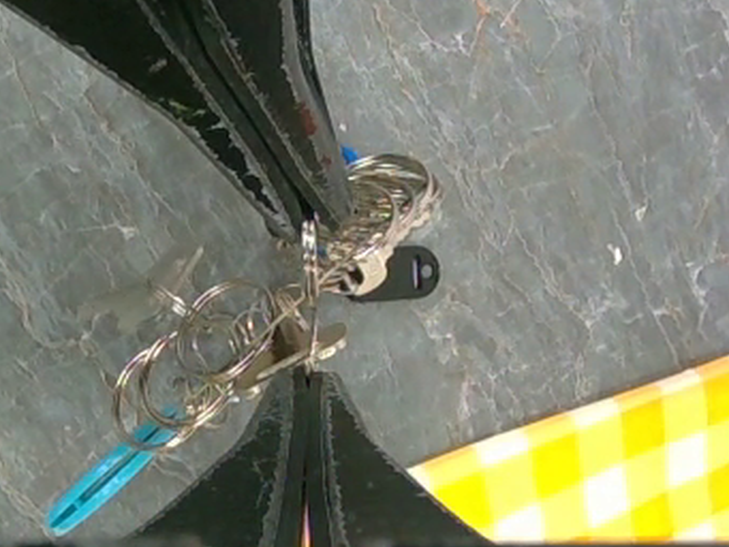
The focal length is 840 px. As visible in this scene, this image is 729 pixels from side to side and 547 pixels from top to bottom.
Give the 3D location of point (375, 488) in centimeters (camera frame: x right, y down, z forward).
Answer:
(0.1, 2.4, 9.3)

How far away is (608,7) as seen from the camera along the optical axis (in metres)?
0.400

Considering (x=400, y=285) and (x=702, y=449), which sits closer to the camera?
(x=400, y=285)

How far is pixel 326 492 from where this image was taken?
0.093 metres

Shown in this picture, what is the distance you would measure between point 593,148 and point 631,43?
0.186 ft

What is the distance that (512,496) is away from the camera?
0.370 meters

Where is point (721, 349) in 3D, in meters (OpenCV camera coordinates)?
(0.184, 0.039, 0.441)

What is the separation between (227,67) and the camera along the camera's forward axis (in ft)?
0.353

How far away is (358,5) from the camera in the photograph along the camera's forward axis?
339 mm

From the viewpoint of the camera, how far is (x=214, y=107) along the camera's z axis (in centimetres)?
11.3

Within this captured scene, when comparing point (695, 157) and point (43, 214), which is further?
point (695, 157)

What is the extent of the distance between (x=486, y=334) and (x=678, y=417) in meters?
0.113

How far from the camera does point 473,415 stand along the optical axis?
0.369m

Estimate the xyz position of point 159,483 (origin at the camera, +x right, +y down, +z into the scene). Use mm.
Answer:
(-76, 78, 305)

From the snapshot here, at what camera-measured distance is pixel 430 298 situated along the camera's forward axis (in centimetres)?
35.8

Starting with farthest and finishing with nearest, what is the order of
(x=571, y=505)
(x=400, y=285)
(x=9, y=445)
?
1. (x=571, y=505)
2. (x=400, y=285)
3. (x=9, y=445)

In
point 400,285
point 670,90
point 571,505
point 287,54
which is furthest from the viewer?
point 670,90

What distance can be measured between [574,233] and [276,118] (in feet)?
0.973

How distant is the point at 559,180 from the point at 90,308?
0.217 meters

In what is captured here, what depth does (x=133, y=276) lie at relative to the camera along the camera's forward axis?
299 millimetres

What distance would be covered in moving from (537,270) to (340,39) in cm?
13.6

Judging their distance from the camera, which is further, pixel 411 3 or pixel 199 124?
pixel 411 3

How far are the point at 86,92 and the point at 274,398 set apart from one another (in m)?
0.199
